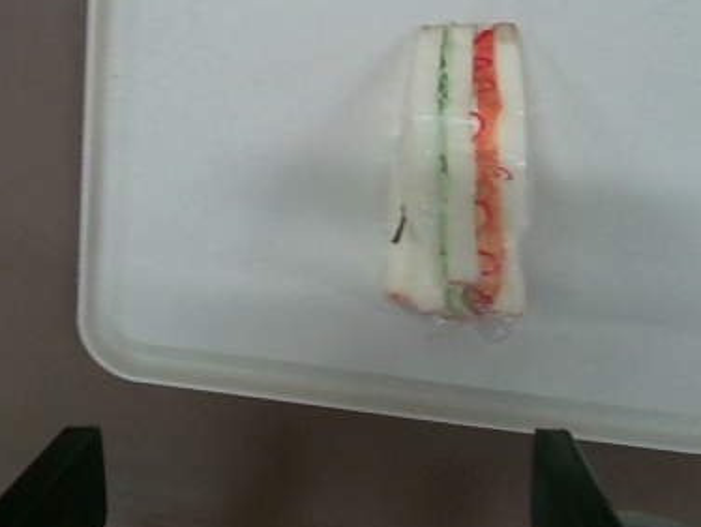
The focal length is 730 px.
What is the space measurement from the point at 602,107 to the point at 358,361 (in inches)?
7.36

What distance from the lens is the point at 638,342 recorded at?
15.62 inches

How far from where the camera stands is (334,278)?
0.393 meters

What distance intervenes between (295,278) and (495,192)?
0.125m

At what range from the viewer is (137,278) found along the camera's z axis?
1.307 ft

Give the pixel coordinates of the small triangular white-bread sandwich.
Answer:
[462, 167]

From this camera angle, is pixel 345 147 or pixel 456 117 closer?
pixel 456 117

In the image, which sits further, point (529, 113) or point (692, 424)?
point (692, 424)

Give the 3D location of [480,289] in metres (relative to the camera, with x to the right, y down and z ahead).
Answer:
(0.060, 0.012, 0.334)

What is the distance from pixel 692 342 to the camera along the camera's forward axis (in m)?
0.395

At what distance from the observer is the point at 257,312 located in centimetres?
40.2

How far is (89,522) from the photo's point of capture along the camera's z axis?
0.145 m

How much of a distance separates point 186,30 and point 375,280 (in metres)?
0.160

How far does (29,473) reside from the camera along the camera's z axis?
13.3 cm

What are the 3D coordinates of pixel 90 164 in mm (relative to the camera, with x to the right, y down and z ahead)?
(-133, -52, 376)

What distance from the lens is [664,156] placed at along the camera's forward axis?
0.361 m

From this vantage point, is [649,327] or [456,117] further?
[649,327]

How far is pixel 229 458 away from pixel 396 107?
0.739ft
